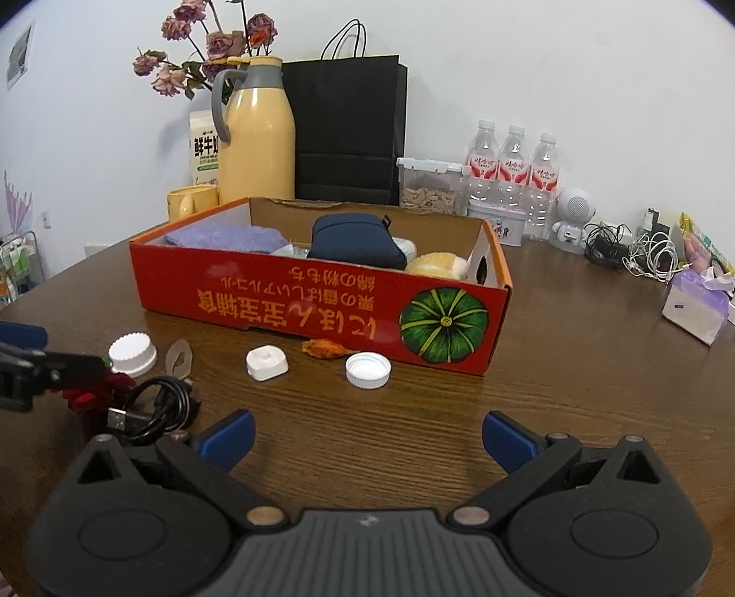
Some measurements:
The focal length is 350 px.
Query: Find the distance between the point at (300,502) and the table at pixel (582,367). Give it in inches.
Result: 9.7
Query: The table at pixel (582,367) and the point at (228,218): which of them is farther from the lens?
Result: point at (228,218)
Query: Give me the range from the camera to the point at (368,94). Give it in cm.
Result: 56.2
